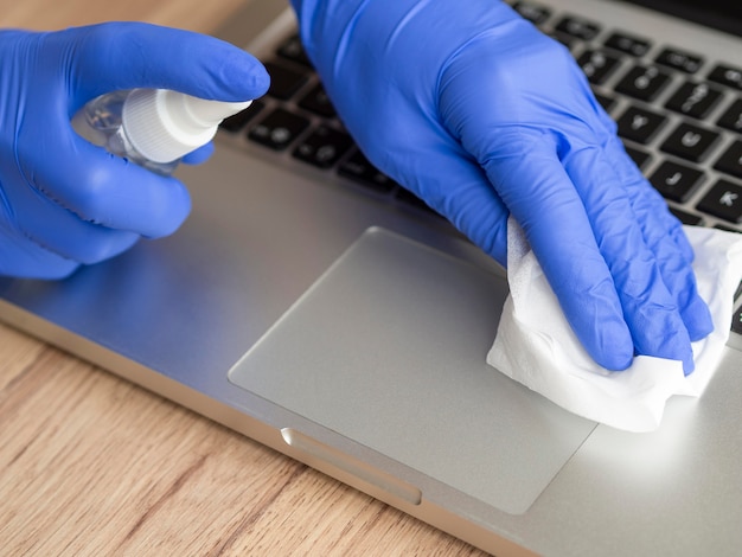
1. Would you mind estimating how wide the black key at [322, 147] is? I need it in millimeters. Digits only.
14
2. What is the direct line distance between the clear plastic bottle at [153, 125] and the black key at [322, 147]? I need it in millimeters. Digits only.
99
